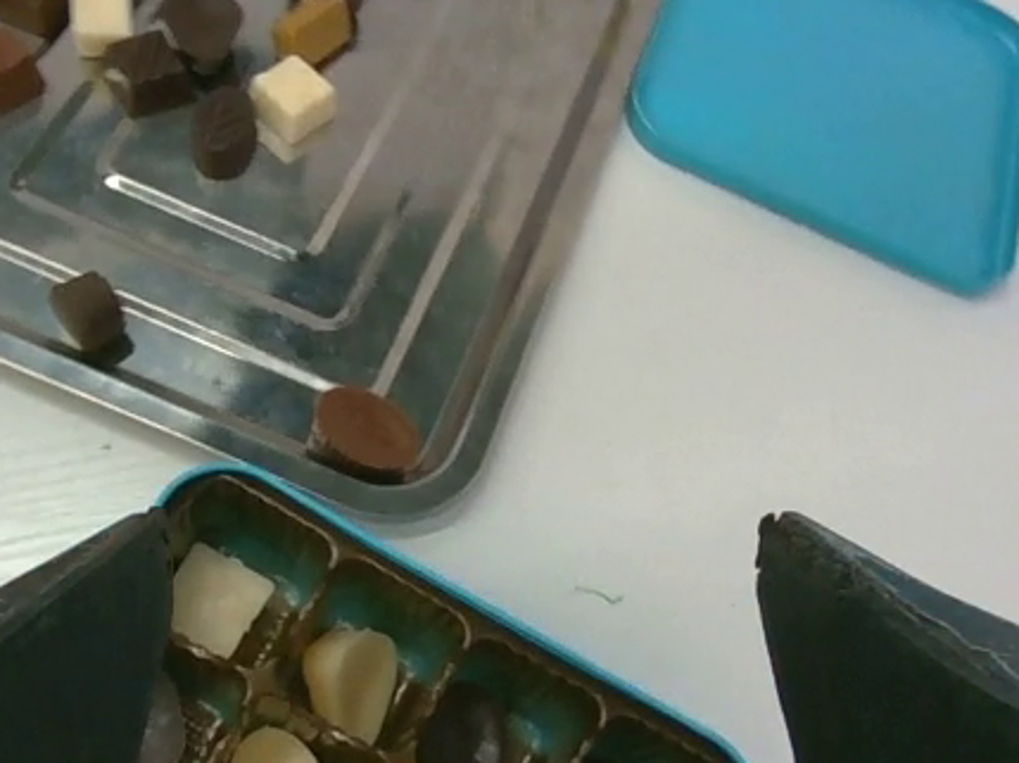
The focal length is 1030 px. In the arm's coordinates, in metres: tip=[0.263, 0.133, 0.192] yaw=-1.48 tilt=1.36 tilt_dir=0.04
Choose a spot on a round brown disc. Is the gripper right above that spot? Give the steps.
Round brown disc: pixel (369, 438)
Where the gripper would land: (336, 718)
Offset right in the picture ≈ 0.008 m
Offset up in the picture ≈ 0.094 m
Picture right, in the arm's axes = (cos(yaw), sin(yaw)) = (cos(-1.48), sin(-1.48)) = (0.091, -0.996)
Picture up, in the arm's axes = (-sin(yaw), cos(yaw)) = (0.996, 0.091)
Move = offset right · picture right + offset up · picture up = 0.008 · (0.091, -0.996) + 0.094 · (0.996, 0.091) = (0.094, 0.001) m
New position = tip + move = (0.263, 0.133) + (0.094, 0.001) = (0.357, 0.134) m
Length of the move = √(0.094² + 0.001²) = 0.094 m
Lined up (within 0.02 m)? 0.094 ≥ 0.02, so no
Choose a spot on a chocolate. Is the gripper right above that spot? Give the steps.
Chocolate: pixel (222, 122)
Where the gripper would land: (336, 718)
Offset right in the picture ≈ -0.053 m
Offset up in the picture ≈ 0.215 m
Picture right, in the arm's axes = (cos(yaw), sin(yaw)) = (cos(-1.48), sin(-1.48)) = (0.091, -0.996)
Picture up, in the arm's axes = (-sin(yaw), cos(yaw)) = (0.996, 0.091)
Move = offset right · picture right + offset up · picture up = -0.053 · (0.091, -0.996) + 0.215 · (0.996, 0.091) = (0.209, 0.072) m
New position = tip + move = (0.263, 0.133) + (0.209, 0.072) = (0.472, 0.205) m
Length of the move = √(0.209² + 0.072²) = 0.221 m
Lined up (within 0.02 m)? 0.221 ≥ 0.02, so no
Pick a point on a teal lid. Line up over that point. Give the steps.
Teal lid: pixel (837, 79)
Where the gripper would land: (336, 718)
Offset right in the picture ≈ 0.226 m
Offset up in the picture ≈ 0.312 m
Picture right, in the arm's axes = (cos(yaw), sin(yaw)) = (cos(-1.48), sin(-1.48)) = (0.091, -0.996)
Picture up, in the arm's axes = (-sin(yaw), cos(yaw)) = (0.996, 0.091)
Move = offset right · picture right + offset up · picture up = 0.226 · (0.091, -0.996) + 0.312 · (0.996, 0.091) = (0.331, -0.197) m
New position = tip + move = (0.263, 0.133) + (0.331, -0.197) = (0.594, -0.064) m
Length of the move = √(0.331² + (-0.197)²) = 0.385 m
Lined up already (within 0.02 m)? 0.385 ≥ 0.02, so no
